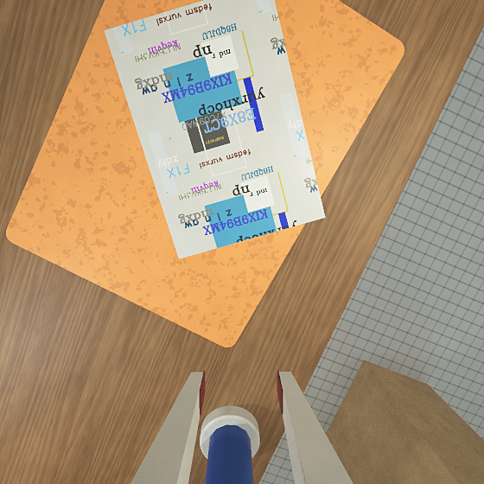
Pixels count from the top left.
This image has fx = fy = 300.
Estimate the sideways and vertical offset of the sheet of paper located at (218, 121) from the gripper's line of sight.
1.1 in left, then 7.9 in up.
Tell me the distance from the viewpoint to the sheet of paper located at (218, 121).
15.1 in.
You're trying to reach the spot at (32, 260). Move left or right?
Left.
